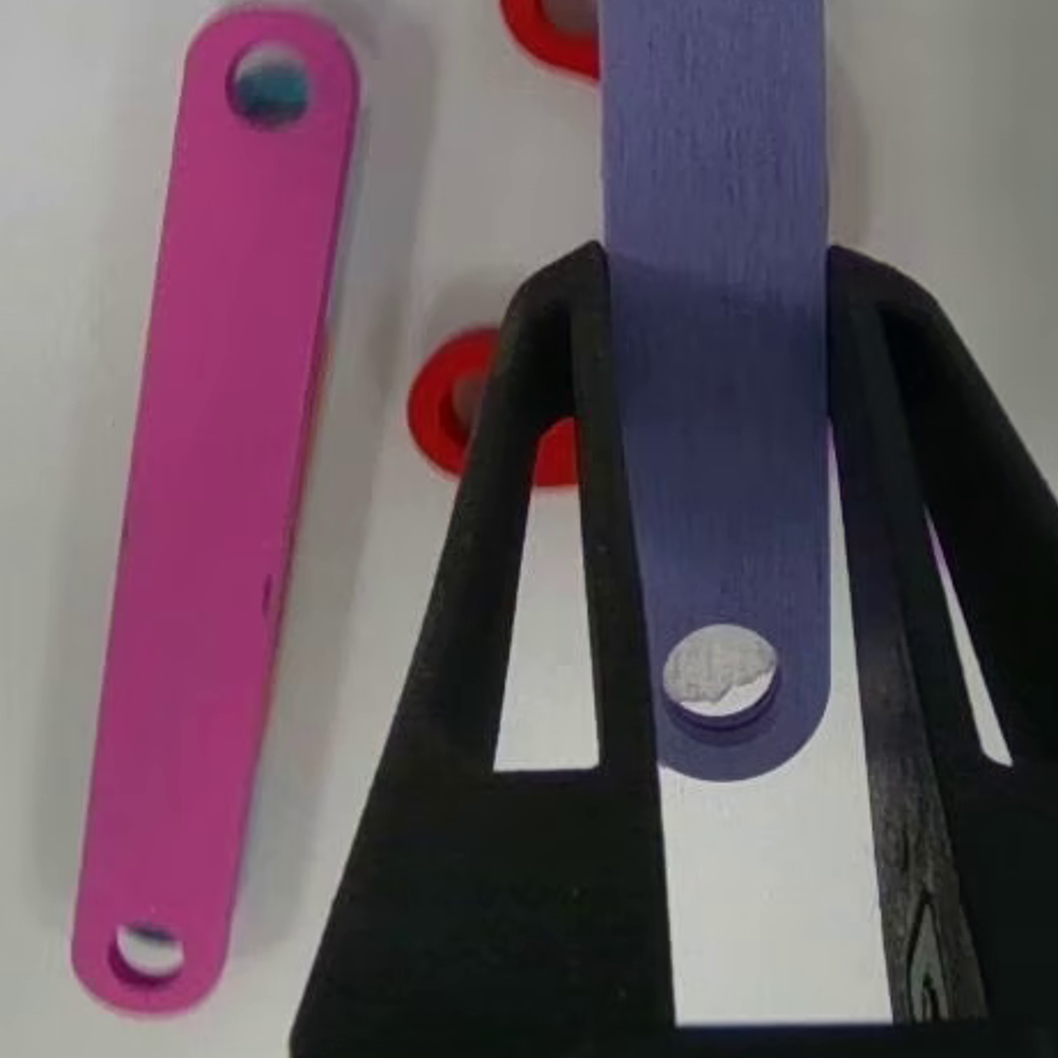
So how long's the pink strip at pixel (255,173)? approx. 0.129 m
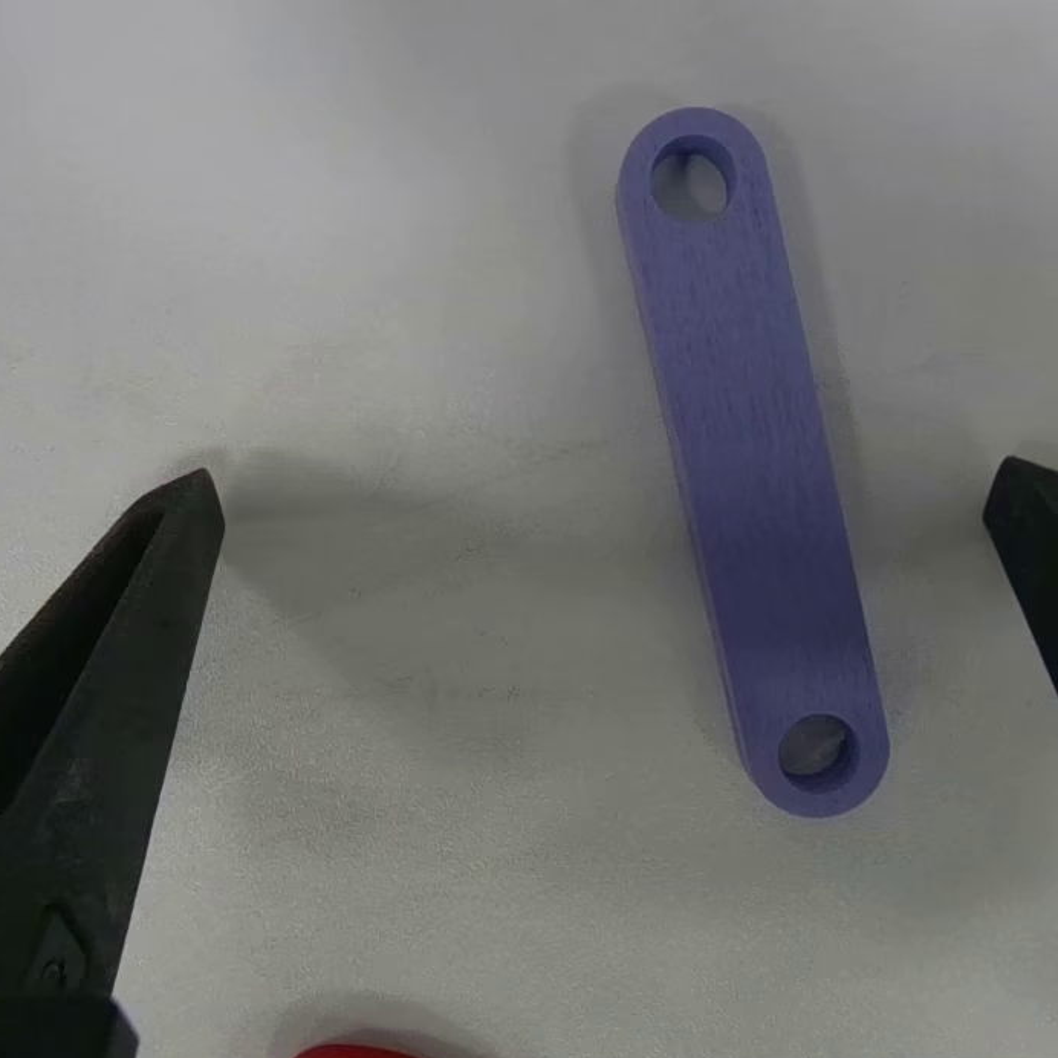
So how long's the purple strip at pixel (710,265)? approx. 0.088 m
